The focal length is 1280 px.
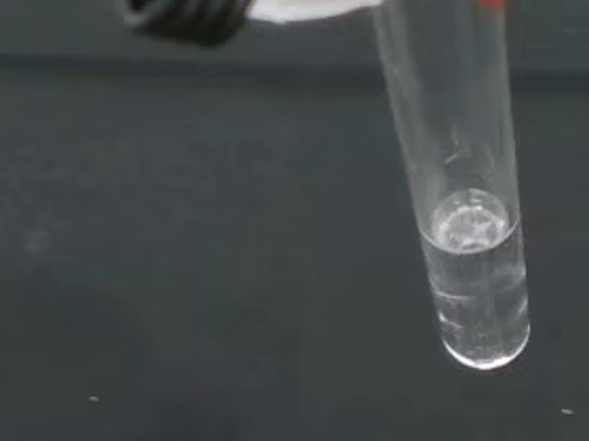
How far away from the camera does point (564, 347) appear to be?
17.04 inches

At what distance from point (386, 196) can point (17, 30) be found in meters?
0.18

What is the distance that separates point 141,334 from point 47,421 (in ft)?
0.15

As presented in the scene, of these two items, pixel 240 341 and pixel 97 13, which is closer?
pixel 240 341

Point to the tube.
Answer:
[457,181]

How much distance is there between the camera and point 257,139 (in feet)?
1.62

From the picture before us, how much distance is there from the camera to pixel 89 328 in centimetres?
44.3

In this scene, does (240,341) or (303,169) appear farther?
(303,169)

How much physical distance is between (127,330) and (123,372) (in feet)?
0.06

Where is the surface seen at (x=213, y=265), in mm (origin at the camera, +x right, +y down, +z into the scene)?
(-29, 16, 457)

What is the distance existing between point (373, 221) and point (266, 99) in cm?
7.3

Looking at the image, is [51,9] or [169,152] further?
[51,9]

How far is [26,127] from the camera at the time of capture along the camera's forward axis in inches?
19.74

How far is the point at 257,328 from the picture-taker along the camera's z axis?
1.446ft

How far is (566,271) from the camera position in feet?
1.48

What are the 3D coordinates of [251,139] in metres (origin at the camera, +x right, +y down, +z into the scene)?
(-0.017, -0.031, 0.493)

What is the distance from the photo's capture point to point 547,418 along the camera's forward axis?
1.367 ft

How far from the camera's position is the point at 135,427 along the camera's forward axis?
0.42 meters
